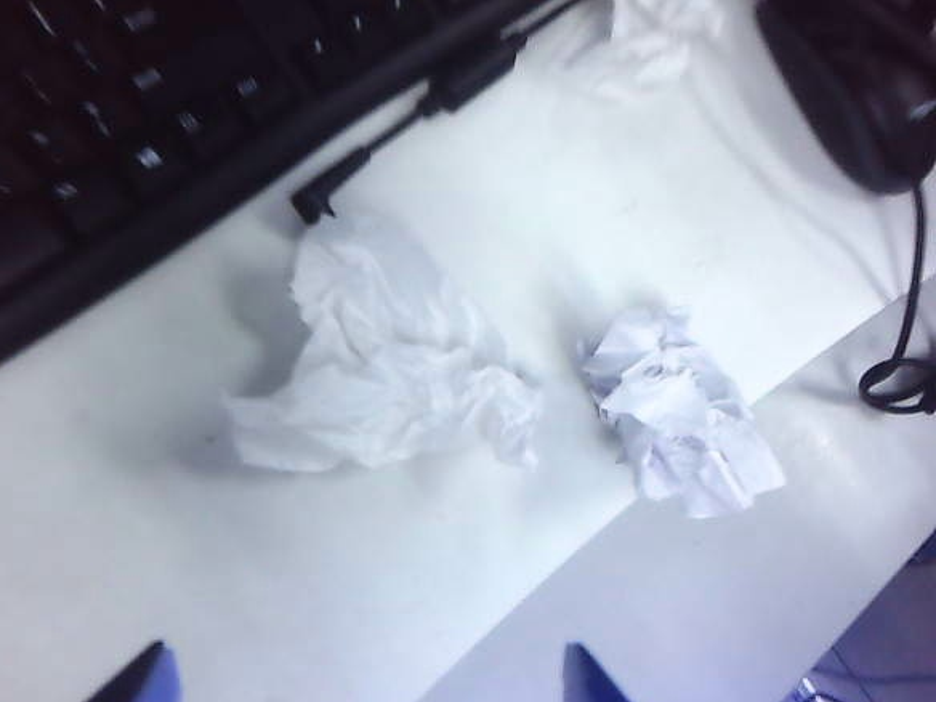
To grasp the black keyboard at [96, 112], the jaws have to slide left.
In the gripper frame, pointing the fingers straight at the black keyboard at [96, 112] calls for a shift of 10.5 cm left and 3.3 cm up.
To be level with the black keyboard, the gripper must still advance 18.7 cm.
